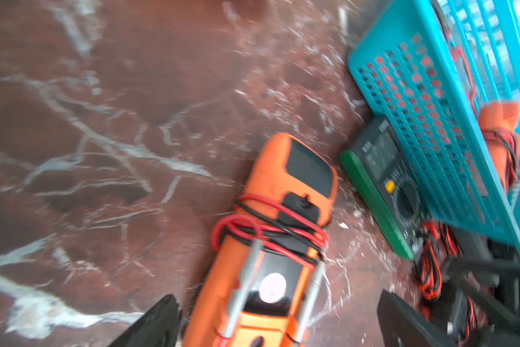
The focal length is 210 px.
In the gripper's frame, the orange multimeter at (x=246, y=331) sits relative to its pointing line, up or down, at 5.7 cm down.
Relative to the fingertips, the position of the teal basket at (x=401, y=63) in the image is higher.
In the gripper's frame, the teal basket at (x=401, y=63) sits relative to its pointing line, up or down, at 9.4 cm up.
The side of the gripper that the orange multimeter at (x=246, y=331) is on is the left.
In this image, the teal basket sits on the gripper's right.
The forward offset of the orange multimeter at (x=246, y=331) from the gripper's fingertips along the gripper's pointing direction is 2.0 cm.
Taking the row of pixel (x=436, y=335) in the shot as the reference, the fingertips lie above it.
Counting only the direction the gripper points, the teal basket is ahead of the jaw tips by 17.3 cm.
